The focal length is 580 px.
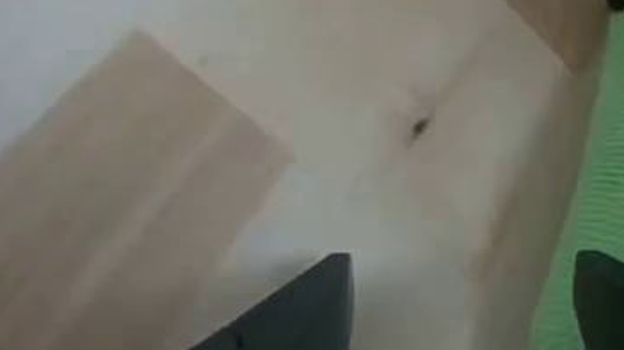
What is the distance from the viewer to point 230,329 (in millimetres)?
76

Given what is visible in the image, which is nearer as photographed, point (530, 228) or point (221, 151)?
point (221, 151)

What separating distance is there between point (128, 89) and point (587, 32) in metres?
0.130

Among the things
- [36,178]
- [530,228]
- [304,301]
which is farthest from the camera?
[530,228]

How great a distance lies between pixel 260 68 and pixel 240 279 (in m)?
0.043

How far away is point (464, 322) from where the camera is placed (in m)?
0.128

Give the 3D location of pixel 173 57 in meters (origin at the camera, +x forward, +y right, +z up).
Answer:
(0.116, -0.026, 0.022)

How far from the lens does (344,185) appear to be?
4.87 inches

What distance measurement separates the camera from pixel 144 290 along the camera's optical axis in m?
0.106

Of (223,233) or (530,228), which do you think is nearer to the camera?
(223,233)

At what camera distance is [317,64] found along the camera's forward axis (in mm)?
127

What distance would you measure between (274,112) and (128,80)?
0.028m

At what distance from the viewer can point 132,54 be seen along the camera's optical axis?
0.371 ft

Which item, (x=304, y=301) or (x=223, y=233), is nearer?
(x=304, y=301)

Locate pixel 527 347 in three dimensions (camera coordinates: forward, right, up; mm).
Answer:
(133, 52, -42)

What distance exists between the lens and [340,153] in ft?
0.410

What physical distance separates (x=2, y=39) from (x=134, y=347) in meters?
0.056

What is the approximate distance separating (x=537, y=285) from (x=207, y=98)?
0.090 m

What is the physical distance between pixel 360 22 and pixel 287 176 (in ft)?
0.136

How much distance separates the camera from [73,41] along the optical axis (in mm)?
110

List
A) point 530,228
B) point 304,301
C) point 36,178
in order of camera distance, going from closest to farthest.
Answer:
point 304,301, point 36,178, point 530,228

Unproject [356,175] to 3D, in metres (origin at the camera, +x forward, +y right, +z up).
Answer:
(0.125, 0.010, 0.000)

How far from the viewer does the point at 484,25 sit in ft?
0.485
